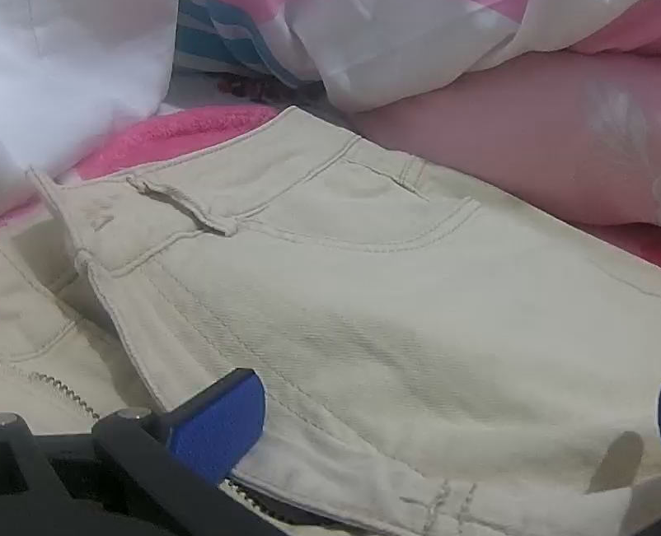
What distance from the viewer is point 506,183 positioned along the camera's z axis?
1.026 feet

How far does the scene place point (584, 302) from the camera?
0.227 meters

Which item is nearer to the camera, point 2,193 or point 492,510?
point 492,510

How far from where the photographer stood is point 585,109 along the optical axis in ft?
0.920

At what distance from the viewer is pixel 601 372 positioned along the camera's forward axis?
0.620 feet

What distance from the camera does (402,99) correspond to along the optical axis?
0.326 m

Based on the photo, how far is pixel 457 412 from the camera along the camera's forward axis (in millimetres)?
168

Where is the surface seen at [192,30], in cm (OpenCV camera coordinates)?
(-8.7, -13.8, 34.0)

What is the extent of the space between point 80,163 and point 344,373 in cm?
15.9

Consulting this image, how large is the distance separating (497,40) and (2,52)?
0.235 metres

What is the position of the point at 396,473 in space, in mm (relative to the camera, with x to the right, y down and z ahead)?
(14, 49, 140)

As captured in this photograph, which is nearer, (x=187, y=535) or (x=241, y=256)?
(x=187, y=535)

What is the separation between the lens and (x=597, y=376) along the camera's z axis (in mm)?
186

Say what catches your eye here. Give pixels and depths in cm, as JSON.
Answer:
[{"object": "beige twill trousers", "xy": [414, 332], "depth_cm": 18.4}]

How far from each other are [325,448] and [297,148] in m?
0.172

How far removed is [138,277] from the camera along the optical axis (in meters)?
0.178

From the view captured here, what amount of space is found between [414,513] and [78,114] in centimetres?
21.6

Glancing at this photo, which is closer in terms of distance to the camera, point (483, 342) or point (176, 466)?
point (176, 466)
